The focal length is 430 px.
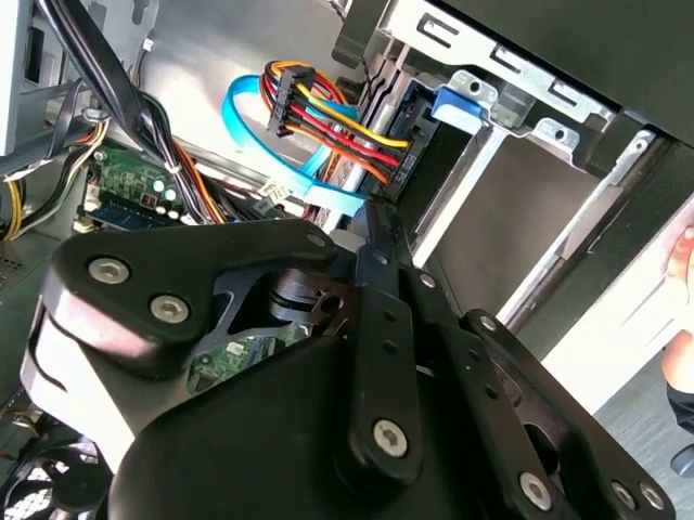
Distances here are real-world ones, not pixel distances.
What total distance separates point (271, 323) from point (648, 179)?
0.438ft

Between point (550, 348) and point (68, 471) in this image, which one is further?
point (68, 471)

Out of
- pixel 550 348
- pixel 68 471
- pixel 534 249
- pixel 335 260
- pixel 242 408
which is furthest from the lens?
pixel 68 471

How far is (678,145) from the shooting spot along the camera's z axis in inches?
5.45

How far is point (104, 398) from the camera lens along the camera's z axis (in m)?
0.066

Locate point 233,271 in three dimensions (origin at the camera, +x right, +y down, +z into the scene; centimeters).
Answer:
(-2.3, 0.3, 8.9)

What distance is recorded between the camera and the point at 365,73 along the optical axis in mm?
259

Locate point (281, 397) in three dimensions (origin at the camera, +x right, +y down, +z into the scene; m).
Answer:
(-0.011, 0.024, 0.073)

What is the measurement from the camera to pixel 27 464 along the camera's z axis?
12.57 inches

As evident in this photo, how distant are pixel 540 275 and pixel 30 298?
34.4cm

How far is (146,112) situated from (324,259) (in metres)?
0.167

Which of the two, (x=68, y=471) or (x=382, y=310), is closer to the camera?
(x=382, y=310)

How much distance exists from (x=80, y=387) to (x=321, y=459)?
0.042 m

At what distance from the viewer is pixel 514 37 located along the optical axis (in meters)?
0.122

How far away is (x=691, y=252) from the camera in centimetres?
33.9

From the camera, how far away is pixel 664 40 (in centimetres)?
12.3

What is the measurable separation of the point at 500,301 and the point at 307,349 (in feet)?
0.520

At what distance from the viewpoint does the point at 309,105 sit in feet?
0.490

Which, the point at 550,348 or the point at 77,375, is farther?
the point at 550,348

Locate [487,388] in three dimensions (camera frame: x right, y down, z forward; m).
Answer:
(0.028, 0.026, 0.085)

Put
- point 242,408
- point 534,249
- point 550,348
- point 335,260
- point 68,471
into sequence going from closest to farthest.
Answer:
1. point 242,408
2. point 335,260
3. point 550,348
4. point 534,249
5. point 68,471

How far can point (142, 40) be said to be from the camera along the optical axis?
0.221 meters

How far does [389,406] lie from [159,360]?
3.8cm
